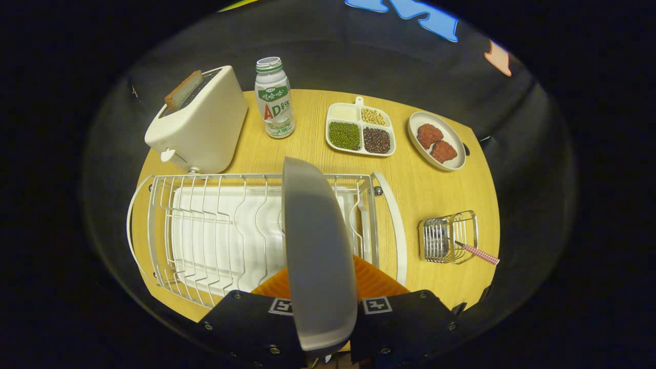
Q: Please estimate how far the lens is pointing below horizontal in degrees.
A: 70
